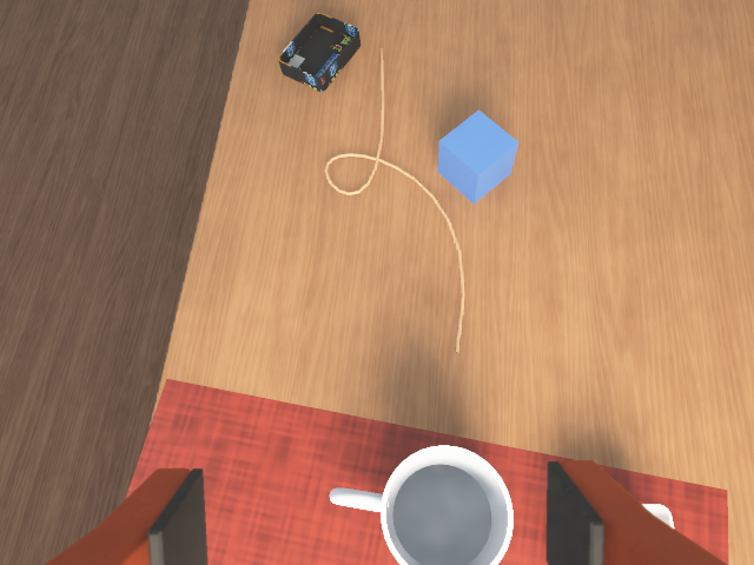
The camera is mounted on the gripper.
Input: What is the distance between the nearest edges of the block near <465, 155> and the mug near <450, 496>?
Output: 0.219 m.
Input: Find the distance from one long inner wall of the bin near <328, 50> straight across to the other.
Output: 0.050 m.
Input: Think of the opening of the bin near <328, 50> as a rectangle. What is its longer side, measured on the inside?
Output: 0.069 m.
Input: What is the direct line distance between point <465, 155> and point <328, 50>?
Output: 0.213 m.
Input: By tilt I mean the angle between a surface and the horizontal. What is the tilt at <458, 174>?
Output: 90 deg.
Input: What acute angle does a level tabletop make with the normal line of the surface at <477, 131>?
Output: 90 deg.
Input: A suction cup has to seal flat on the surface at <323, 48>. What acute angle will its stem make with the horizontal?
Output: 90 deg.
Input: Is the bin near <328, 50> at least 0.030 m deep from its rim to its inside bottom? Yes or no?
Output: No.
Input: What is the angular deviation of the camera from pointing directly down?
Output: 23 deg.
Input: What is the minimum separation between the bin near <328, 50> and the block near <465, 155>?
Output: 0.146 m.
